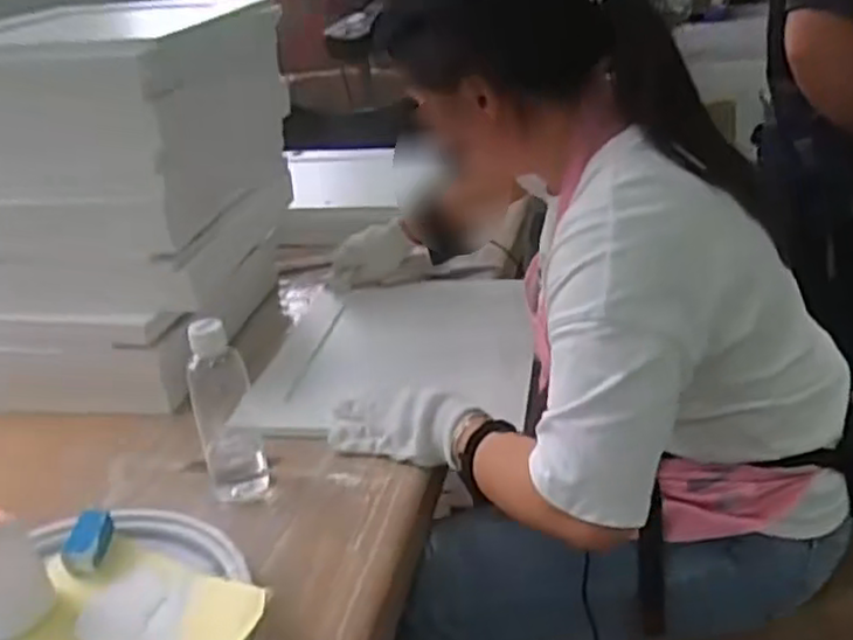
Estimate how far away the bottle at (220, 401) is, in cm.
79.8
